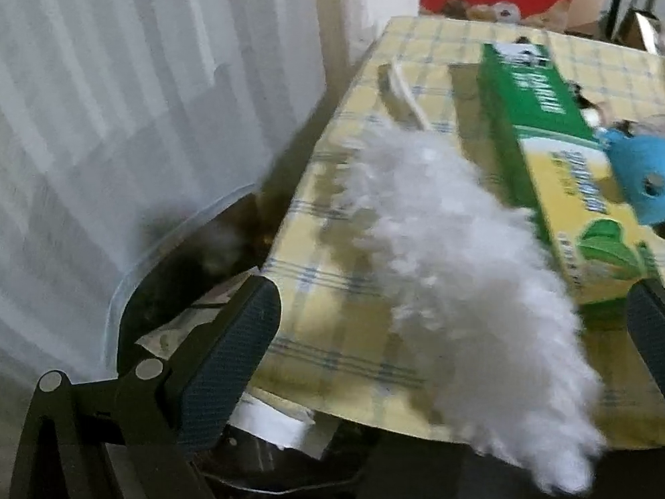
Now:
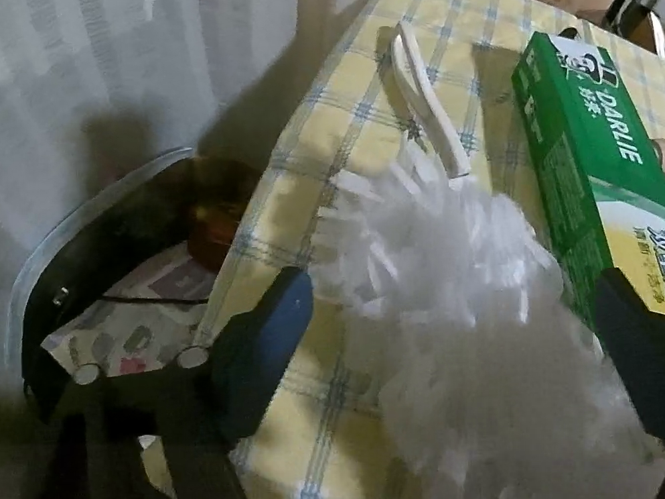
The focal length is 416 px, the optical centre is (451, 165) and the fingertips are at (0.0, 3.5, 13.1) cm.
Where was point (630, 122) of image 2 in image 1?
[557, 89]
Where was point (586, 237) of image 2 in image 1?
[518, 167]
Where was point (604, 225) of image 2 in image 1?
[524, 152]
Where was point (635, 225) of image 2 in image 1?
[551, 150]
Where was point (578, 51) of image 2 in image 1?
[517, 50]
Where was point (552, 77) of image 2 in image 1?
[493, 71]
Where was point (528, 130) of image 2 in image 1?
[488, 113]
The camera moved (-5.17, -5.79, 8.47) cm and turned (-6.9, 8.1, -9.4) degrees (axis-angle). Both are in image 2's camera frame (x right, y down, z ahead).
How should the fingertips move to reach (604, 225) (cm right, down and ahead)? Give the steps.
Same point in image 1: (524, 152)
Lens distortion: small
With the camera's turn undone = (524, 152) rotated by (6.9, -8.1, 9.4) degrees = (470, 109)
Shift in x = 470 - 604 = -134 px
Pixels from centre = 470 - 451 = 19 px
Depth = (focal length * move right - pixels from centre * move ahead) / shift = (416 * (-5.17) - 19 * 8.47) / (-134) = (-2150.72 - 160.93) / (-134) = -2311.65 / (-134) = 17.3 cm
Right of the camera: about 6.7 cm
Down from the camera: about 2.6 cm
Offset = (right, down, depth) - fingertips = (6.7, 2.6, 17.3) - (0.0, 3.5, 13.1) = (6.7, -0.9, 4.2) cm
Would closing now pinch that exact spot? no
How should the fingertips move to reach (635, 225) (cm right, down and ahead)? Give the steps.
Same point in image 1: (551, 150)
Lens distortion: too large to triangulate
Depth: about 16.8 cm
Right of the camera: about 8.1 cm
Down from the camera: about 2.6 cm
Offset = (right, down, depth) - fingertips = (8.1, 2.6, 16.8) - (0.0, 3.5, 13.1) = (8.1, -0.9, 3.7) cm
Would closing now pinch that exact spot? no
